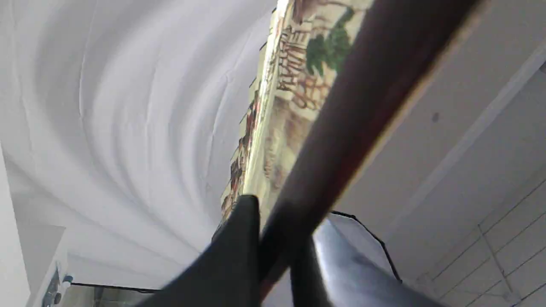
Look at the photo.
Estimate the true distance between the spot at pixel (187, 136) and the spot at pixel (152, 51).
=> 434 millimeters
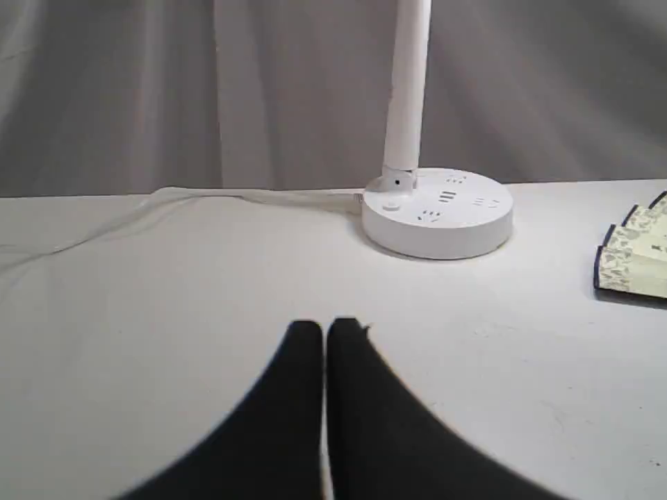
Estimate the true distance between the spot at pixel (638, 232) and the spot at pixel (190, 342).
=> 415 millimeters
